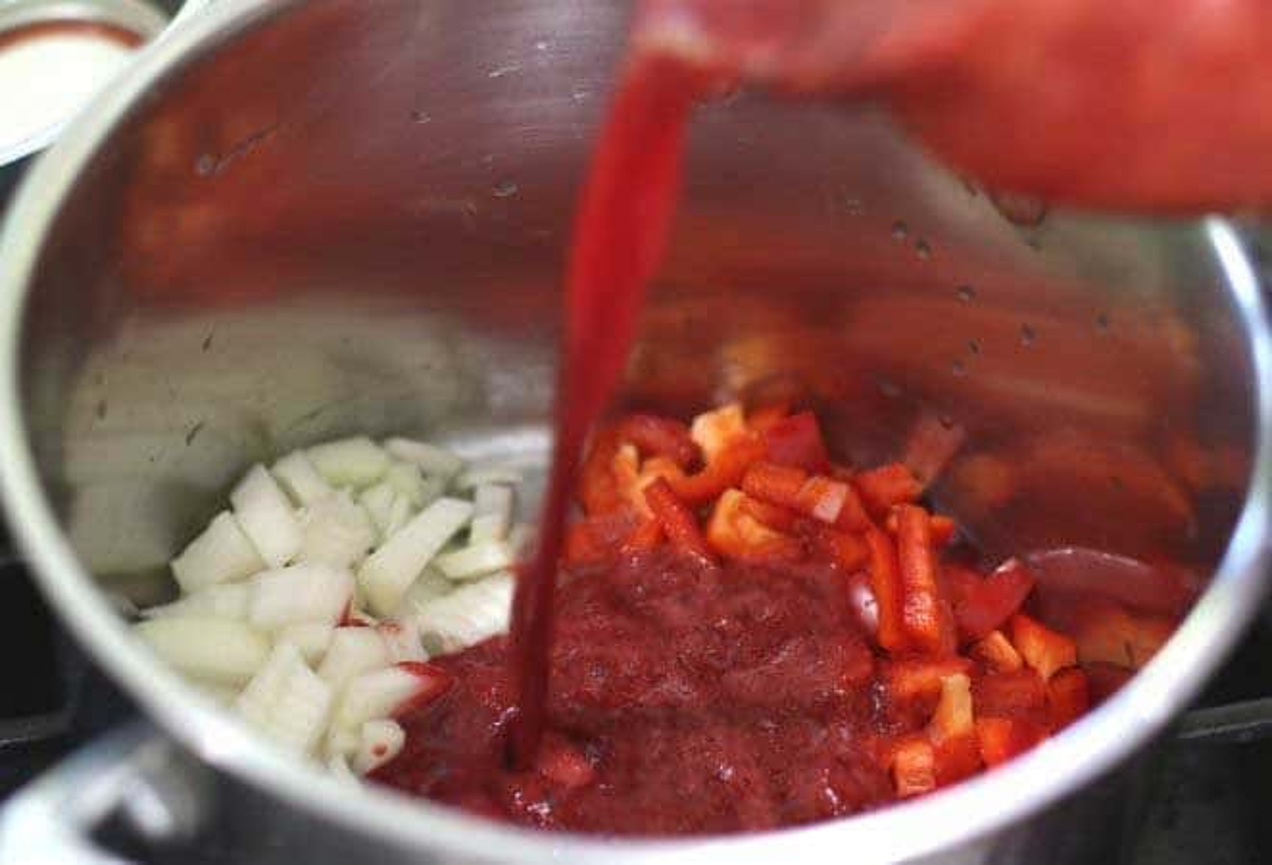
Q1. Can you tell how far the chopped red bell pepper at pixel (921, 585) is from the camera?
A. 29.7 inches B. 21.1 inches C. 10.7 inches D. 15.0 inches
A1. D

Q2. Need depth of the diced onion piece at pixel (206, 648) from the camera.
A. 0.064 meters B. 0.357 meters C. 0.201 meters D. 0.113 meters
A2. B

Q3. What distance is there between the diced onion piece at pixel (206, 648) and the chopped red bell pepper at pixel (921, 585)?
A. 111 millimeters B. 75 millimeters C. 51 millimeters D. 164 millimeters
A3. A

